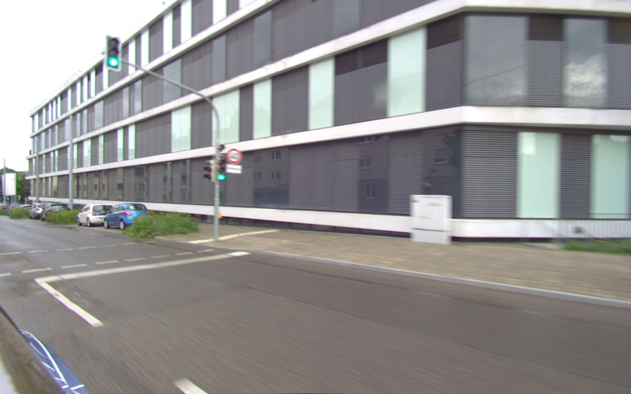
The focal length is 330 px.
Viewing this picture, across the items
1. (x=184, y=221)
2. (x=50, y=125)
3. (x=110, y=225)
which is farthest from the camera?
(x=50, y=125)

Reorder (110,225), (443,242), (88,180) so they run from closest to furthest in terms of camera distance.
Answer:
1. (443,242)
2. (110,225)
3. (88,180)

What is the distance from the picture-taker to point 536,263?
716 cm

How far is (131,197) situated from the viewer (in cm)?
2899

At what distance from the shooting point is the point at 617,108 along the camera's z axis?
1048 centimetres

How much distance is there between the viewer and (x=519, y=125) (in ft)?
35.5

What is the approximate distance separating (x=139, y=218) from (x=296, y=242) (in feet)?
38.2

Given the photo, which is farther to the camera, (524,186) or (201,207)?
(201,207)

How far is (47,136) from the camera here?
50353mm

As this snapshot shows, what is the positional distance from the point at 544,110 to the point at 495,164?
217 cm

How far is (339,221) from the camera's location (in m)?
13.6

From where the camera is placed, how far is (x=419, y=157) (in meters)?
11.7

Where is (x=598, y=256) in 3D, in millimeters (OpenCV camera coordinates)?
(6836, 1399, 7774)

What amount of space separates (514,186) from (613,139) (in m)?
3.91

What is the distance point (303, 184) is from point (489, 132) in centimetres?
794

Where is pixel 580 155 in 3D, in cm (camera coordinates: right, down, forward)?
(914, -132, 1111)

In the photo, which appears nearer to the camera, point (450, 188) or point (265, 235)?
point (450, 188)

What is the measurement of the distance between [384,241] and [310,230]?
4.45 m

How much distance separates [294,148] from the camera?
15810 mm

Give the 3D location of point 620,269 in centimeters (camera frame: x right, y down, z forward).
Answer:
(614, 141, 649)

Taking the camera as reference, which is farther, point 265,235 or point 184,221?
point 184,221

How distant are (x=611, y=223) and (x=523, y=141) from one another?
3892 mm

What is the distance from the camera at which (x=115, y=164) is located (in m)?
31.5
